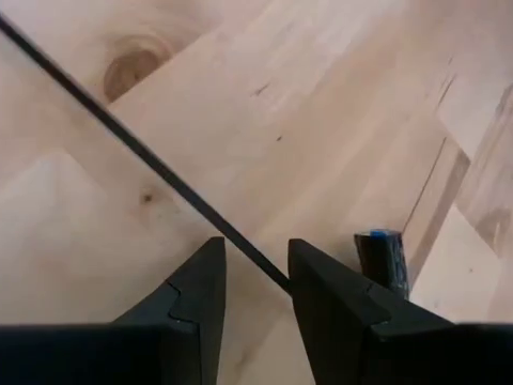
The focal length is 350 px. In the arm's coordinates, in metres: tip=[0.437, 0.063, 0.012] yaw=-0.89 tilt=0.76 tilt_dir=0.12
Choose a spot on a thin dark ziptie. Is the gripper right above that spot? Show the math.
Thin dark ziptie: at (125, 137)
Going straight down, the gripper lands at: (246, 258)
Gap right in the image ≈ -0.044 m
Gap up in the image ≈ 0.035 m
Image right, in the arm's axes = (cos(yaw), sin(yaw)) = (cos(-0.89), sin(-0.89)) = (0.629, -0.777)
Image up, in the arm's axes = (-sin(yaw), cos(yaw)) = (0.777, 0.629)
Move = gap right * image right + gap up * image up = -0.044 * (0.629, -0.777) + 0.035 * (0.777, 0.629) = (0.000, 0.056) m
New position = tip + move = (0.437, 0.063) + (0.000, 0.056) = (0.437, 0.119) m
Length of the move = sqrt(0.000^2 + 0.056^2) = 0.056 m
Lined up (within 0.02 m)? 0.056 >= 0.02, so no
